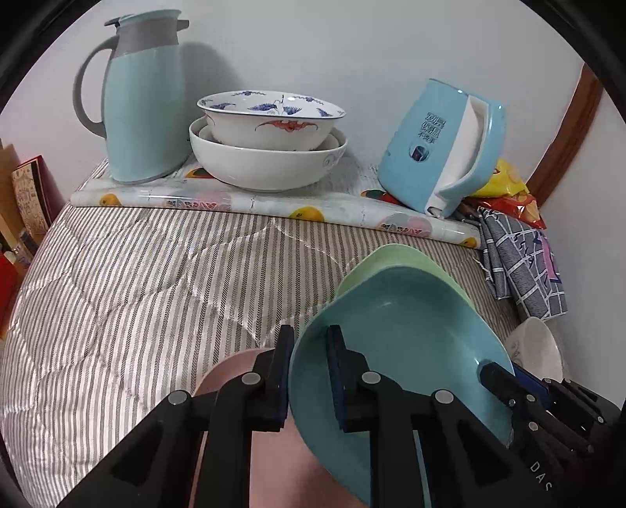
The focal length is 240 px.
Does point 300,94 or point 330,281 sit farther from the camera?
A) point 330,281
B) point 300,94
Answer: B
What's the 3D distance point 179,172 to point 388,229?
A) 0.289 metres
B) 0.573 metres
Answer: A
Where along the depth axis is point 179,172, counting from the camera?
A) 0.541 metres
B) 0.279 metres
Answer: B
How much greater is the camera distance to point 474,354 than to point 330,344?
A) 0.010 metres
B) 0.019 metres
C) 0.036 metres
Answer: C
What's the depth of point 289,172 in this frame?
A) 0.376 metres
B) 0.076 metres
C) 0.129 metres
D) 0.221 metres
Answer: D
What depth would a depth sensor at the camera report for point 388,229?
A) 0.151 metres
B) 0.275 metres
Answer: B
